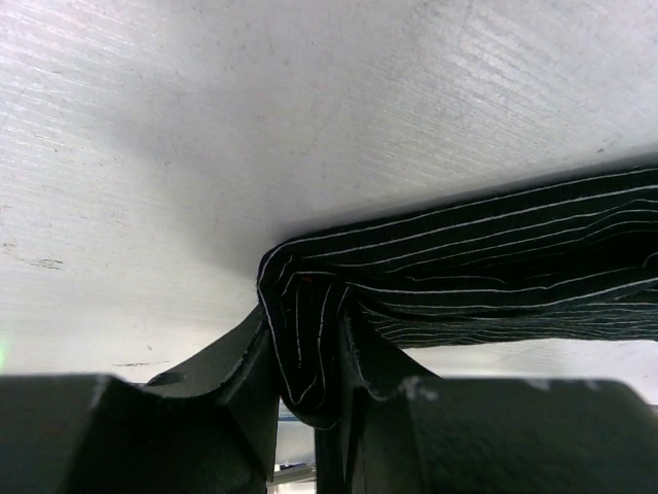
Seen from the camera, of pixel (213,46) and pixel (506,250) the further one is pixel (506,250).
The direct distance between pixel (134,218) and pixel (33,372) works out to 16.2 cm.
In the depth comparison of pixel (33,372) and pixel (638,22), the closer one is pixel (638,22).
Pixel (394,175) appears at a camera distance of 10.1 cm.
